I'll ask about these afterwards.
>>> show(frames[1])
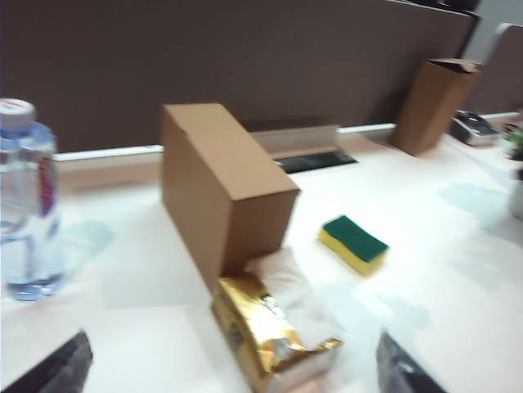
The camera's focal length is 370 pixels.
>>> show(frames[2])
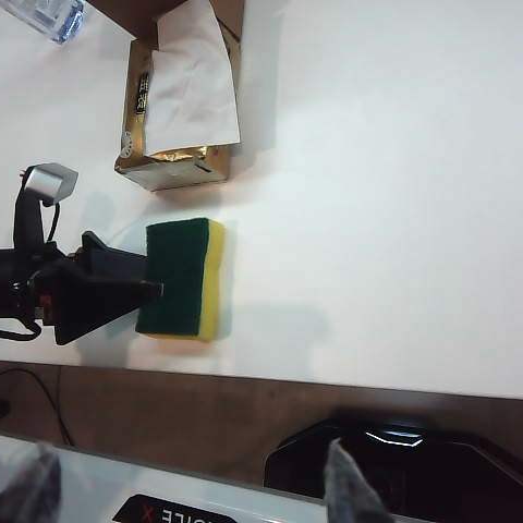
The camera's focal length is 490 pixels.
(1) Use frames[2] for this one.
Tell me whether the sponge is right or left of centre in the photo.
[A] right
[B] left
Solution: B
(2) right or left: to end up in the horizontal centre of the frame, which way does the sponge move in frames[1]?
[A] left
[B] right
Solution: A
